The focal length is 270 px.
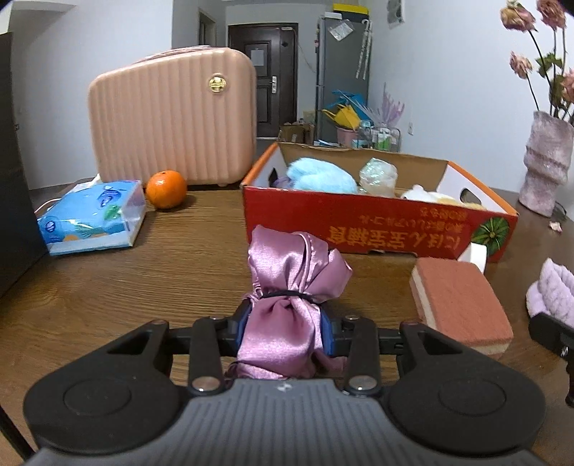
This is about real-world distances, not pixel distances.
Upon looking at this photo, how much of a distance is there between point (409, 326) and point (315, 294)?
57mm

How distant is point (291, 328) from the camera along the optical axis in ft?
0.36

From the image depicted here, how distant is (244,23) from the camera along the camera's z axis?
130.46 inches

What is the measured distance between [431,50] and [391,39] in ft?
2.50

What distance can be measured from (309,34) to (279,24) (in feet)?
1.72

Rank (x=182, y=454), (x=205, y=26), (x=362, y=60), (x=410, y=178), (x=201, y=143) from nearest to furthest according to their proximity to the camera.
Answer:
(x=182, y=454) → (x=201, y=143) → (x=410, y=178) → (x=362, y=60) → (x=205, y=26)

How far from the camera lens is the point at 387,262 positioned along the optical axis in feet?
0.88

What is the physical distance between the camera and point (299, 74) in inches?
153.40

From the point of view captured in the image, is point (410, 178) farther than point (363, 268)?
Yes

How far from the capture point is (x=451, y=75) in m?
1.00

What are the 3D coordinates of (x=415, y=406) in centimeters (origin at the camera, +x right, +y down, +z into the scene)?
(2.9, 3.8, 4.7)

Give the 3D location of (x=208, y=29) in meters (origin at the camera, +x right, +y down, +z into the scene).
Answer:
(-1.108, -3.034, 2.874)

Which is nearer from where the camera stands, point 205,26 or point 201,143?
point 201,143

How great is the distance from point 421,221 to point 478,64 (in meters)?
1.18

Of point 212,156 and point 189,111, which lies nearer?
point 189,111

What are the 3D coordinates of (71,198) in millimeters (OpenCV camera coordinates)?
(-282, -54, 266)

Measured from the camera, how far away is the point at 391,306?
216mm

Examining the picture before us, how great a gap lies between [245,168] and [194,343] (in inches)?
14.92

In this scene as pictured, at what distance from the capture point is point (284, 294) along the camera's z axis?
133 millimetres

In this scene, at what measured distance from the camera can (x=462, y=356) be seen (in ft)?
0.21

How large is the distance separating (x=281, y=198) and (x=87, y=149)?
3.28m

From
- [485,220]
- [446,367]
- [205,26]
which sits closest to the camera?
[446,367]

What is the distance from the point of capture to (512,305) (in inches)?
8.00
